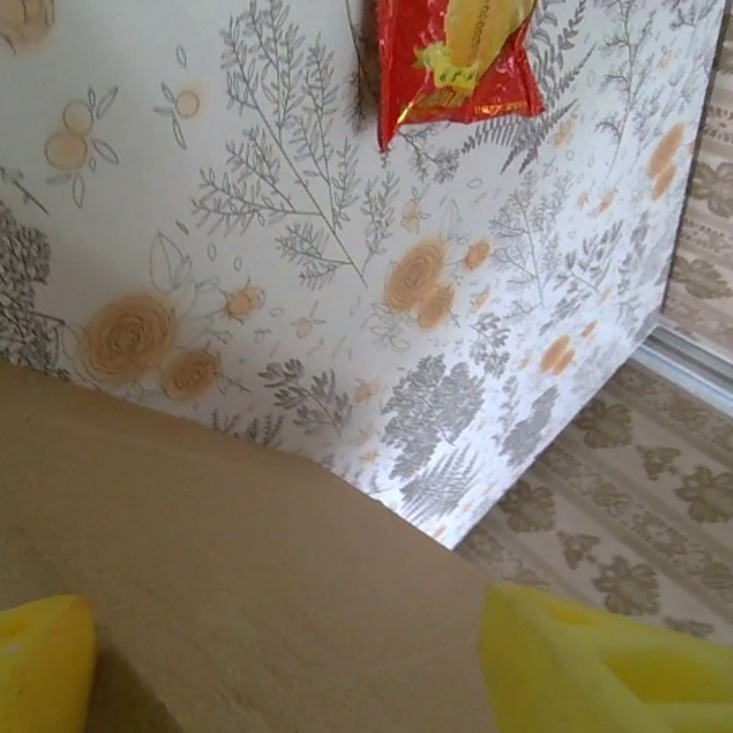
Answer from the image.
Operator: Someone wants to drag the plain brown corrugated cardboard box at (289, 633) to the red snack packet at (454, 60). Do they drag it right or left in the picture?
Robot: right
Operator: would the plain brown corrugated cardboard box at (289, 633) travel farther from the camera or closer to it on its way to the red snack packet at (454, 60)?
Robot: farther
